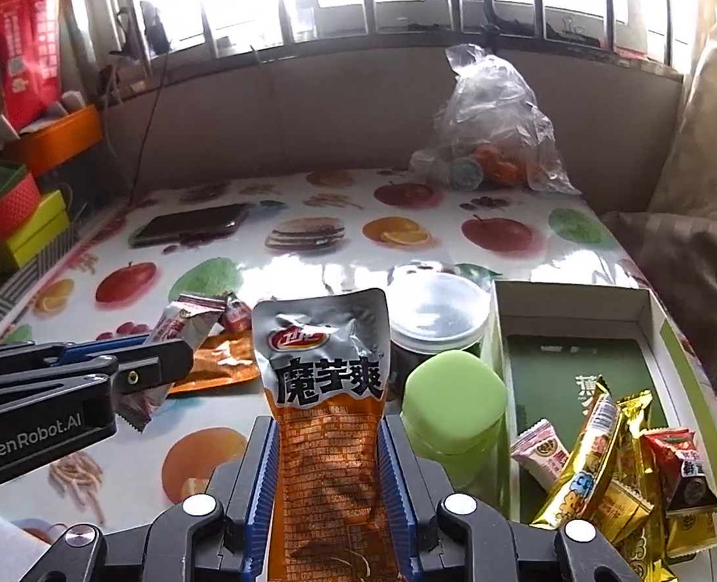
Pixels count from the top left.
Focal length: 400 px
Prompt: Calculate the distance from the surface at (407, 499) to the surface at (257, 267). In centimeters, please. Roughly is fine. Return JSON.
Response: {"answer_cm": 36}

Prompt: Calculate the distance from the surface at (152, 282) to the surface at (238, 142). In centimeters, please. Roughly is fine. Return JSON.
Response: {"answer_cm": 35}

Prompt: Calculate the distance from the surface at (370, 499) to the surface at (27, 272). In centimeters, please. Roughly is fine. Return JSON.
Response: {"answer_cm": 62}

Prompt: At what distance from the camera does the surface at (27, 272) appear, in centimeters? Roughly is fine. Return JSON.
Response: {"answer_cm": 46}

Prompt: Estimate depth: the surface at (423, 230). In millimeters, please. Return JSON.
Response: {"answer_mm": 449}

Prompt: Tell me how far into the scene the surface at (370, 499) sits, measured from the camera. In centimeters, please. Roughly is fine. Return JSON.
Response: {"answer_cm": 10}

